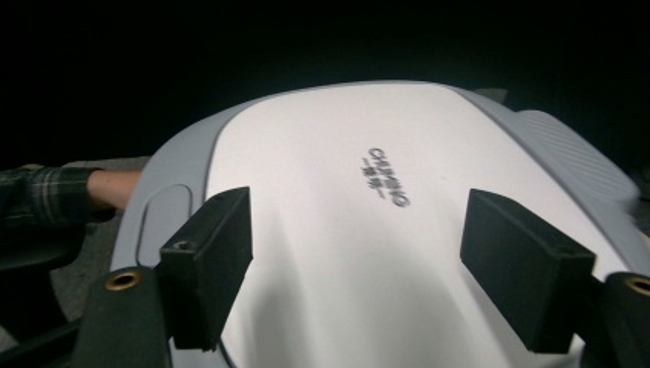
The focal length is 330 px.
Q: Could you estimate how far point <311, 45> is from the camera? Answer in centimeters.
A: Around 110.0 cm.
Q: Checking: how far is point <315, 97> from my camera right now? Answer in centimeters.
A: Around 20.7 cm.
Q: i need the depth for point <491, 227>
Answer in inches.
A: Around 3.3 in.
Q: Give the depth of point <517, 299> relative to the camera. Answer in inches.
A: Around 3.0 in.
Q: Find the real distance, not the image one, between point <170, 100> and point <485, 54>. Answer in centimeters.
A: Around 127.3 cm.
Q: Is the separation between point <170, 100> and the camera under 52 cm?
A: No.
